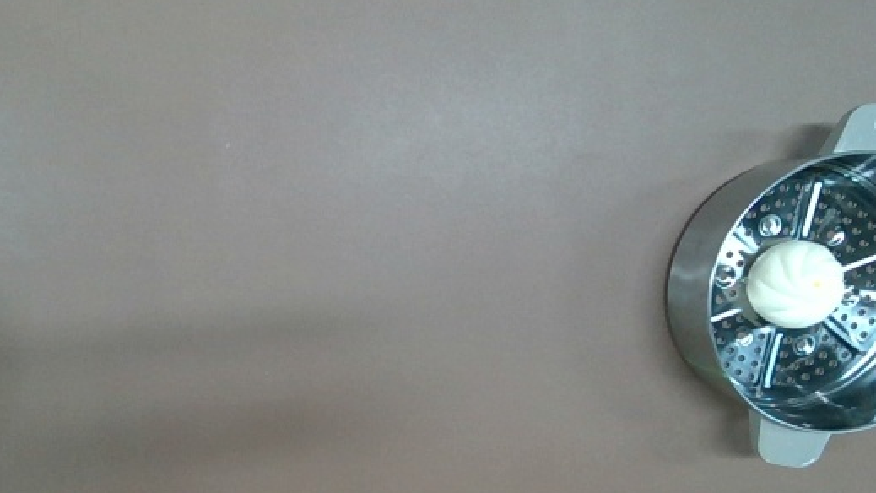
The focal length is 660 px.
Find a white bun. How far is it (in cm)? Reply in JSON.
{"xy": [794, 281], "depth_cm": 58.3}
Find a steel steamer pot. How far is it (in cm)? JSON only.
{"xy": [699, 330], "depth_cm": 57.0}
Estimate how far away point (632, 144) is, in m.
0.588
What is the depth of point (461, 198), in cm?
59.5
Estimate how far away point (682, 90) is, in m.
0.580
